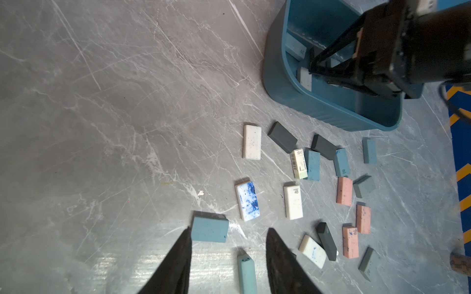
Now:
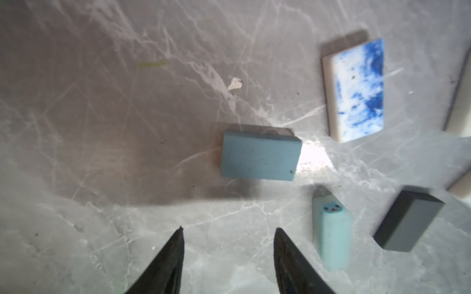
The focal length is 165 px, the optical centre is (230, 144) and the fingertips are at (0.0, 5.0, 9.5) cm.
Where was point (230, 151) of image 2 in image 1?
[196, 225]
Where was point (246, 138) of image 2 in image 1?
[204, 218]
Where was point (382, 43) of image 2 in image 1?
[252, 183]
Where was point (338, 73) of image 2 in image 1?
[239, 192]
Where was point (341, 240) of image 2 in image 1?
[251, 280]
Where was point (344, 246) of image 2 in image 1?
[253, 284]
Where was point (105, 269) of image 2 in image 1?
out of view
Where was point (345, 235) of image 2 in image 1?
[253, 275]
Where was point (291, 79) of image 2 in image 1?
[223, 192]
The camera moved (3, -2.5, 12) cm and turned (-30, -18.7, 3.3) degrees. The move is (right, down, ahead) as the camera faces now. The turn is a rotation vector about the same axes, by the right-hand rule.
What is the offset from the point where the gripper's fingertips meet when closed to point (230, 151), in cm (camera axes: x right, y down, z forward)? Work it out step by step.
Same point in image 1: (196, 225)
Lens distortion: small
With the camera's turn undone = (196, 225) rotated by (30, 18.7, -3.3) degrees = (254, 132)
Disparity in x = 254 - 230 = 24 px
Pixels from centre = 254 - 230 = 24 px
Depth = (focal length * move right - pixels from centre * move ahead) / disparity = (165 * 3 - 24 * 12) / 24 = (495 - 288) / 24 = 207 / 24 = 8.6 cm
Right of the camera = (x - centre x) * depth / focal length = (230 - 230) * 8.6 / 165 = 0.0 cm
Down from the camera = (y - centre y) * depth / focal length = (151 - 144) * 8.6 / 165 = 0.4 cm
From the fingertips = (right, down, depth) - fingertips = (0.0, 0.4, 8.6) - (0.0, 5.0, 9.5) = (0.0, -4.6, -0.9) cm
If I closed now, would that point be between the fingertips? no
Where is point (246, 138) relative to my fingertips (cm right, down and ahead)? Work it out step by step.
Same point in image 1: (204, 218)
Lens distortion: small
With the camera's turn undone = (204, 218) rotated by (30, 18.7, -3.3) degrees = (261, 126)
Disparity in x = 261 - 246 = 15 px
Pixels from centre = 261 - 230 = 31 px
Depth = (focal length * move right - pixels from centre * move ahead) / disparity = (165 * 3 - 31 * 12) / 15 = (495 - 372) / 15 = 123 / 15 = 8.2 cm
Right of the camera = (x - centre x) * depth / focal length = (246 - 230) * 8.2 / 165 = 0.8 cm
Down from the camera = (y - centre y) * depth / focal length = (138 - 144) * 8.2 / 165 = -0.3 cm
From the fingertips = (right, down, depth) - fingertips = (0.8, -0.3, 8.2) - (0.0, 5.0, 9.5) = (0.8, -5.3, -1.3) cm
If I closed now, would that point be between the fingertips? no
